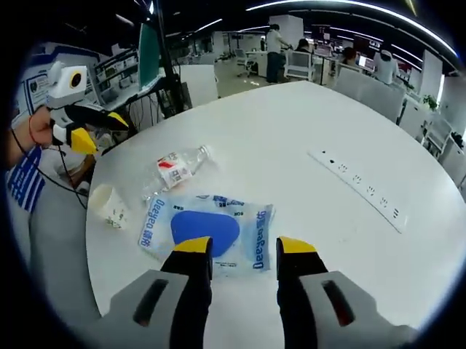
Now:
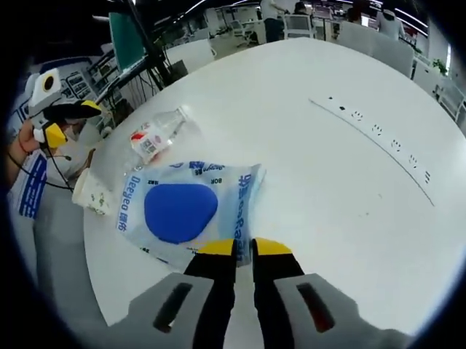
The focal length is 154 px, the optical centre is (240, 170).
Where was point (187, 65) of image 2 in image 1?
[190, 88]
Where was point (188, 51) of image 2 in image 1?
[193, 74]
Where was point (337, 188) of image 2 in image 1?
[322, 222]
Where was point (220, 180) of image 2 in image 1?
[242, 213]
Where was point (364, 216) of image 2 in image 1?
[341, 241]
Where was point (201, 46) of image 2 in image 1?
[207, 72]
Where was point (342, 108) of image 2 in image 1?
[332, 161]
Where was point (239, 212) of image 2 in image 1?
[259, 237]
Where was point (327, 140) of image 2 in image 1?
[317, 188]
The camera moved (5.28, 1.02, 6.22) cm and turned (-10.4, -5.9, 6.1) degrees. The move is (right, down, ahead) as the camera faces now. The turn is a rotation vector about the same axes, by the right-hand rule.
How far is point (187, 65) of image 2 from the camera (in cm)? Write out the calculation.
In image 1: (190, 88)
Lens distortion: too large to triangulate
Estimated depth ~ 146.5 cm
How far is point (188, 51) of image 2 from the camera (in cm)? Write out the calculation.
In image 1: (193, 74)
Lens distortion: too large to triangulate
Estimated depth ~ 136.7 cm
